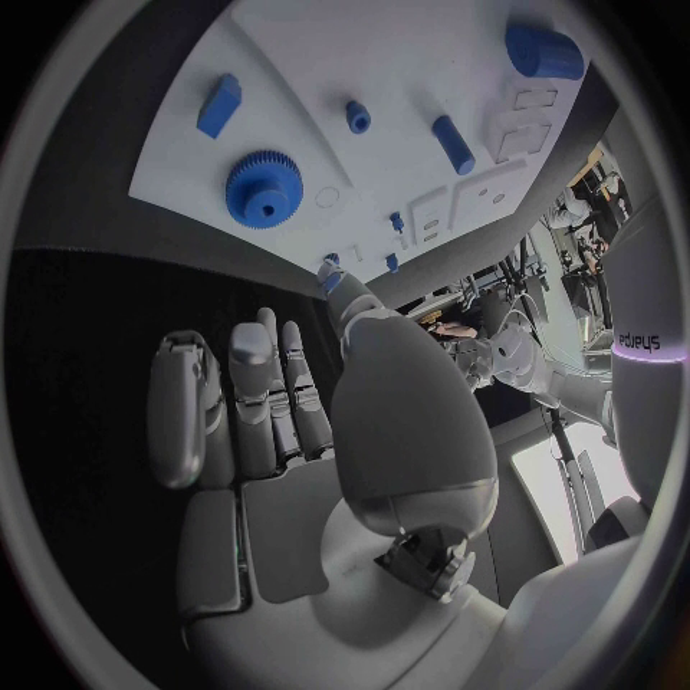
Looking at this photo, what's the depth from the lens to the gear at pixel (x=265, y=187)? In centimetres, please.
Around 11.2 centimetres.
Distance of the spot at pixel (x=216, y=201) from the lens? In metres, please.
Around 0.117 metres.
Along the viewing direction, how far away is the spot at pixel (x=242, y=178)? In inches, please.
Around 4.1 inches.
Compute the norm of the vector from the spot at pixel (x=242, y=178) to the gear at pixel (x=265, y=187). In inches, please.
Around 0.7 inches.
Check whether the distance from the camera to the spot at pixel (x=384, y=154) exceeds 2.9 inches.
Yes.
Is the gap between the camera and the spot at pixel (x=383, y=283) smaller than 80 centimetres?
Yes.
